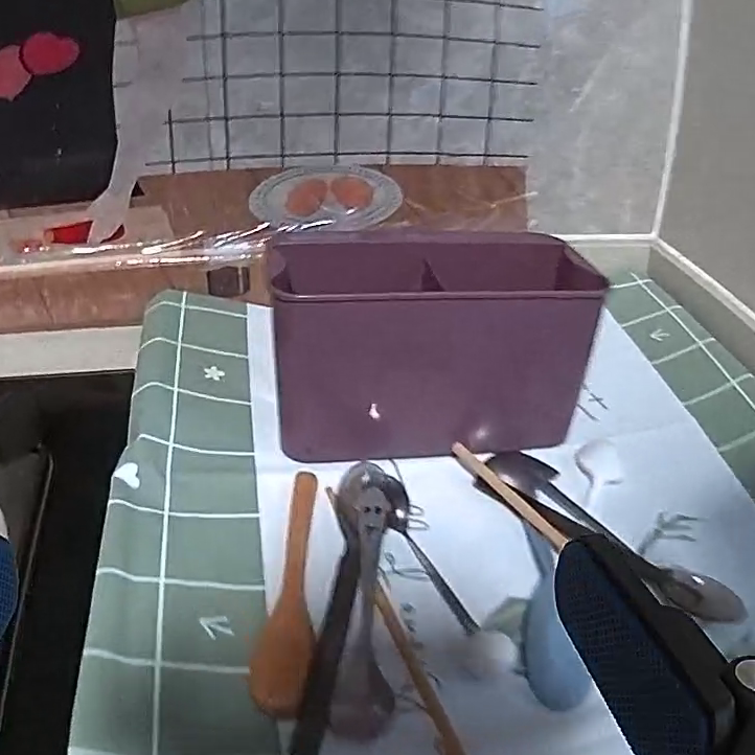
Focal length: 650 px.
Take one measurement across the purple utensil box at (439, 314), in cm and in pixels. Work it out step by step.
Actual size ≈ 13.4 cm
Edges: (435, 232), (447, 453)
Size in the image = √((447 - 435)² + (453 - 232)²) = 221 px
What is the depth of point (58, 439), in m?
0.380
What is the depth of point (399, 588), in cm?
29.3
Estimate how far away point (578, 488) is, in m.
0.342
